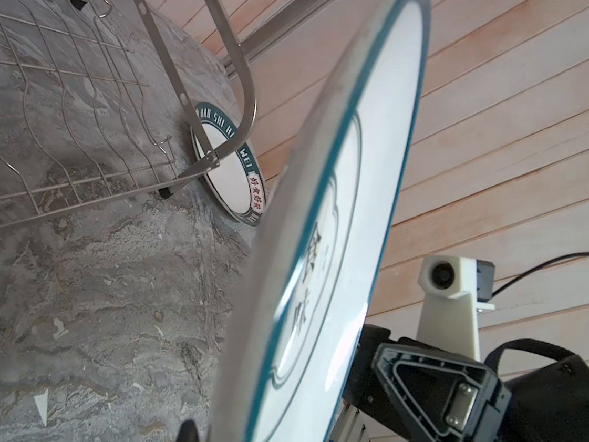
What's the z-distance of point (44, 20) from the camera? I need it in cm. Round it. 32cm
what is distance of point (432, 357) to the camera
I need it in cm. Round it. 26cm
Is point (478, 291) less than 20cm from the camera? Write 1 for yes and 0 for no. 0
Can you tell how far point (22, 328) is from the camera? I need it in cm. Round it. 20cm
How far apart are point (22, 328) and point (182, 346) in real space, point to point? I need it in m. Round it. 0.16m
